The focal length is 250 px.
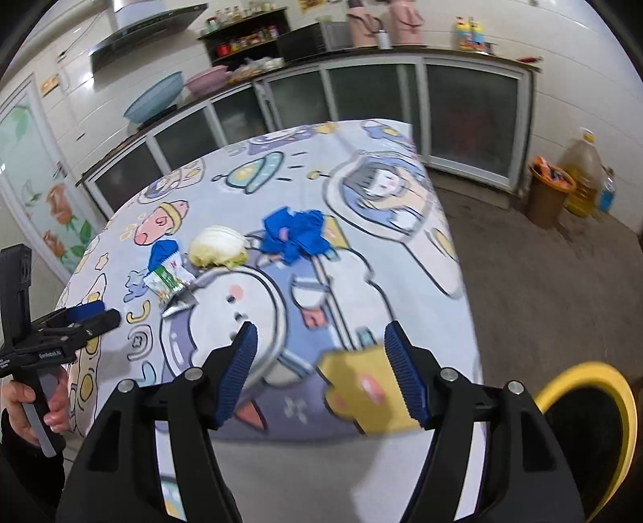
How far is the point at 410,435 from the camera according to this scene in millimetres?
131

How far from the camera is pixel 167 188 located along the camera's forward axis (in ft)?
1.844

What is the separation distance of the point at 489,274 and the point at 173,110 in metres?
2.050

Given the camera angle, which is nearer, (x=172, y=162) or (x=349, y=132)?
(x=349, y=132)

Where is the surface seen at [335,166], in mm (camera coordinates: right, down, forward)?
(24, -163, 406)

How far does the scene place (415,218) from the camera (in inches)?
11.29

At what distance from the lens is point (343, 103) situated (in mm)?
1205

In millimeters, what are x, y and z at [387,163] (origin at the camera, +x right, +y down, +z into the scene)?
(110, -164, 382)

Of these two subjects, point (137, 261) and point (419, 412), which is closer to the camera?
point (419, 412)

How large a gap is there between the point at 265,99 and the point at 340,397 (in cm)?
196.1

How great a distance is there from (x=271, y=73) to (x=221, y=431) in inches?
73.76

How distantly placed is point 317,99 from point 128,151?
1236 mm

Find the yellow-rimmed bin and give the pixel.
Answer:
(590, 406)

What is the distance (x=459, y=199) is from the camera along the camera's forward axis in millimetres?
1099

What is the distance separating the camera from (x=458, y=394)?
0.202ft

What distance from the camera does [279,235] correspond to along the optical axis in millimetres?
275

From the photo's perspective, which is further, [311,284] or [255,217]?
[255,217]

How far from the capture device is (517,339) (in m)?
0.592
